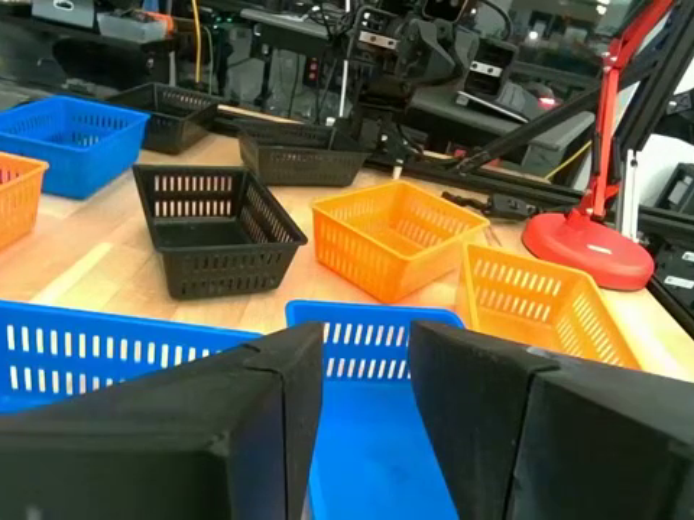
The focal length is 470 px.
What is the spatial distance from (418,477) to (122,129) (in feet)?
1.451

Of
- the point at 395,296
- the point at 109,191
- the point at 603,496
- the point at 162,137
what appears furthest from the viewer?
the point at 162,137

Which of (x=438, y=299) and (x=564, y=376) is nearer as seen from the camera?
(x=564, y=376)

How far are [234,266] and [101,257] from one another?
124 millimetres

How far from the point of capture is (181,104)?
2.317 ft

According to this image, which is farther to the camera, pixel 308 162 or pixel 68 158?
pixel 308 162

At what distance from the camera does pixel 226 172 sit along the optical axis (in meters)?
0.457

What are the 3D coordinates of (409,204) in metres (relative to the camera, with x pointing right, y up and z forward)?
(0.068, 0.061, 0.517)

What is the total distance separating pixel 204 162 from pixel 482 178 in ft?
1.314

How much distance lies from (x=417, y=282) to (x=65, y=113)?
1.445 ft

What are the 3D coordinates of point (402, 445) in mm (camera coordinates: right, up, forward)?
(33, -111, 279)

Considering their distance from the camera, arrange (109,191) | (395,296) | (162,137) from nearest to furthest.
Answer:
(395,296), (109,191), (162,137)

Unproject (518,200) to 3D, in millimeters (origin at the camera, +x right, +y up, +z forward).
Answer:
(232, 82, 649)

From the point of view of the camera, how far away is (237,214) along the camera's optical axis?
482 mm

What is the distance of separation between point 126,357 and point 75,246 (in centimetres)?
18.7

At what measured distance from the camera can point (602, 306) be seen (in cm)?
36.2

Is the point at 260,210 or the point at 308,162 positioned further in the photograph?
the point at 308,162

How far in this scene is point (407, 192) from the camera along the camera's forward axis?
51.6 centimetres

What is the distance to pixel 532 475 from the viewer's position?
5.9cm

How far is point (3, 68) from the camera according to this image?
276.0 cm

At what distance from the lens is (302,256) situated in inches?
17.55

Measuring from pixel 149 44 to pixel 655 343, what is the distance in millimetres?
1825

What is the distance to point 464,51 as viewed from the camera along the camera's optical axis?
474 mm
